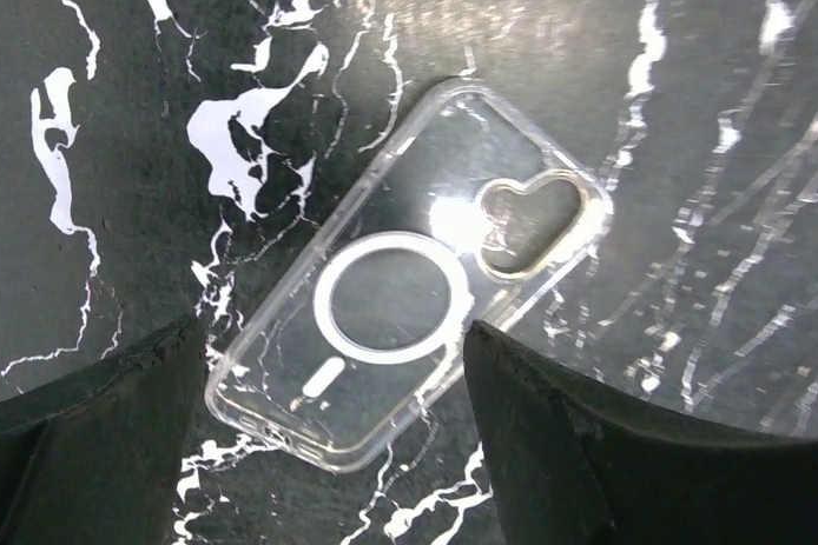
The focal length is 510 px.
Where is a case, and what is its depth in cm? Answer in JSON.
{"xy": [473, 212], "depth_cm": 17.3}
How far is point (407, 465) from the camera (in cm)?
22.7
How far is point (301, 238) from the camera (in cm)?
17.4
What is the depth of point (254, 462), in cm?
22.0
